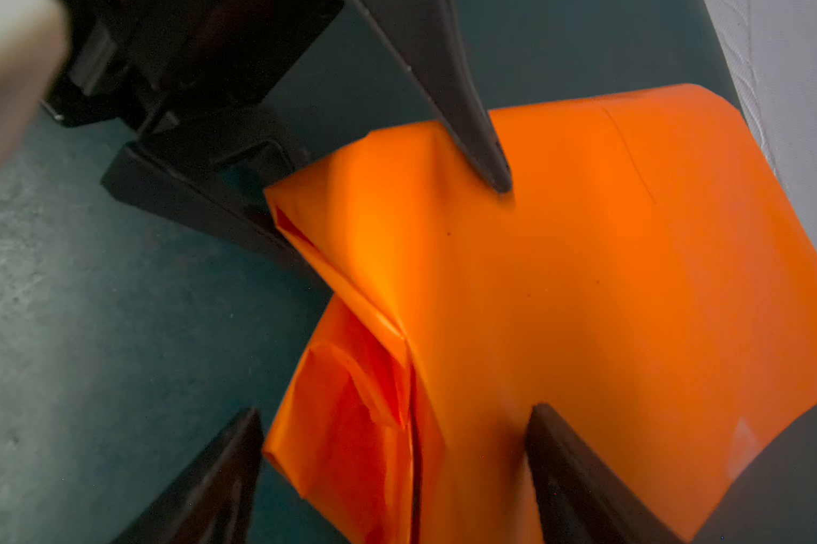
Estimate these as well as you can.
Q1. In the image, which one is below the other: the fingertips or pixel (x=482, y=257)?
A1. The fingertips.

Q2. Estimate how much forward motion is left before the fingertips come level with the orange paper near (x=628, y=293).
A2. 1.7 inches.

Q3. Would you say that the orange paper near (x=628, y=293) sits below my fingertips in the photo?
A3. No.

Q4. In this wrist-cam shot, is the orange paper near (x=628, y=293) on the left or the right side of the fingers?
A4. Right.

